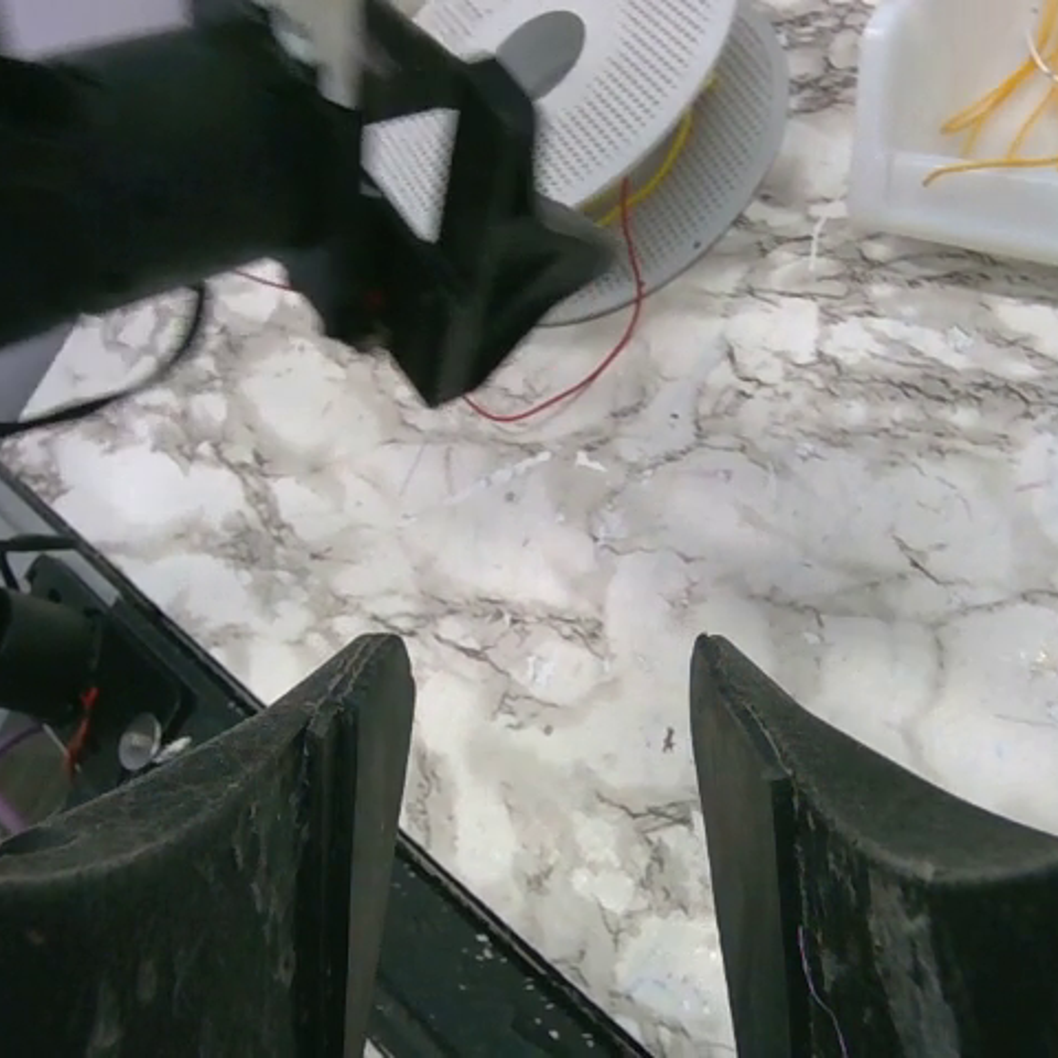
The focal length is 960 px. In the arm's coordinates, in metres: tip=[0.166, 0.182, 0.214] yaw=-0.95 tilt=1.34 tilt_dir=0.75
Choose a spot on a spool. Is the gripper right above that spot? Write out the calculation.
Spool: at (642, 71)
Going straight down, the gripper lands at: (874, 822)
Gap right in the image ~ -0.037 m
Gap up in the image ~ 0.291 m
Image right, in the arm's axes = (cos(yaw), sin(yaw)) = (cos(-0.95), sin(-0.95)) = (0.582, -0.813)
Image up, in the arm's axes = (-sin(yaw), cos(yaw)) = (0.813, 0.582)
Move = gap right * image right + gap up * image up = -0.037 * (0.582, -0.813) + 0.291 * (0.813, 0.582) = (0.215, 0.199) m
New position = tip + move = (0.166, 0.182) + (0.215, 0.199) = (0.381, 0.381) m
Length of the move = sqrt(0.215**2 + 0.199**2) = 0.293 m
Lined up (within 0.02 m)? 0.293 >= 0.02, so no
